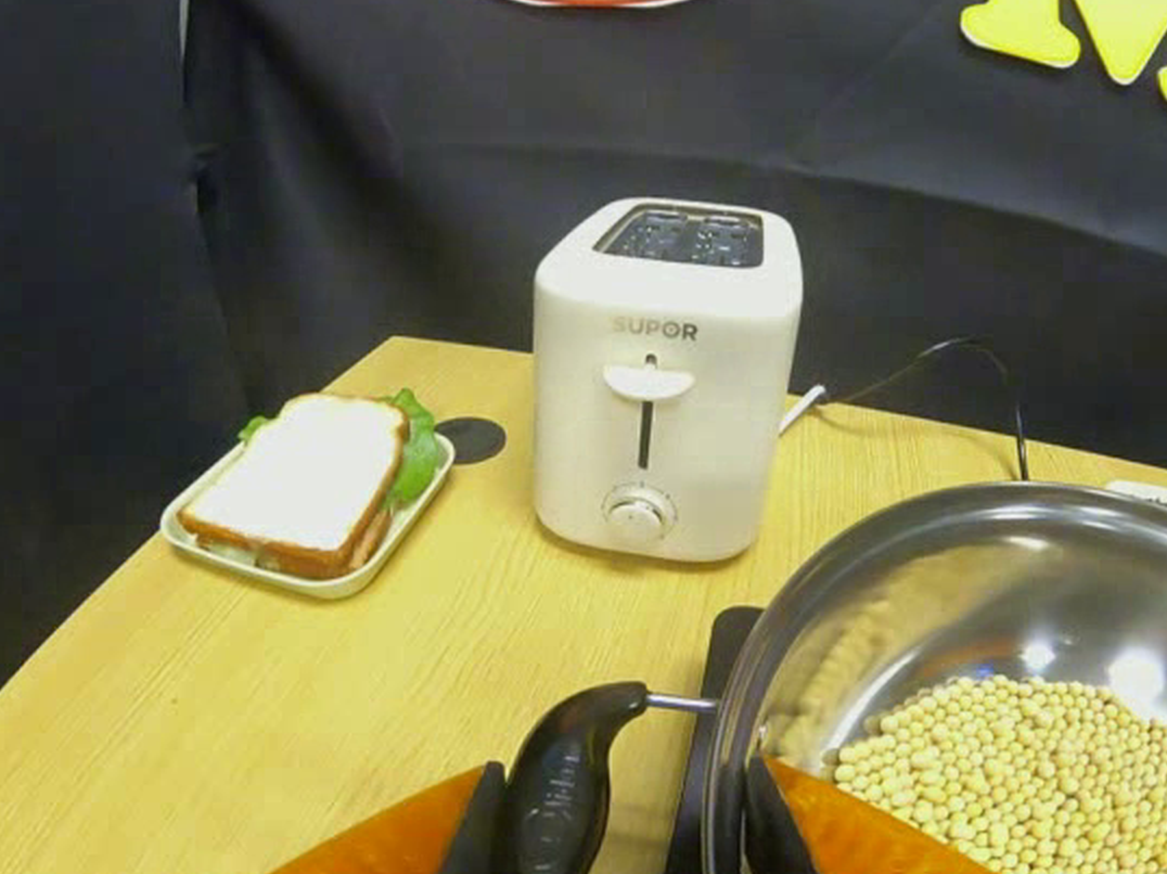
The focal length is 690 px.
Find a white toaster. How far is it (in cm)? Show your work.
Location: (671, 280)
Edges: (534, 362), (786, 393)
Apparent span = sqrt((786 - 534)**2 + (393 - 362)**2) = 254 px
Actual span ~ 11.2 cm
Depth = focal length * actual span / apparent span = 690 * 11.2 / 254 = 30.4 cm
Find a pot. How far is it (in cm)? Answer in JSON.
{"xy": [998, 577], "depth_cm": 23.7}
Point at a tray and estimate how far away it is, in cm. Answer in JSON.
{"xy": [400, 519], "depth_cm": 34.6}
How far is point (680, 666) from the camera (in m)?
0.296
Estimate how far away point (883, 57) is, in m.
0.448
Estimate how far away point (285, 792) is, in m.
0.216
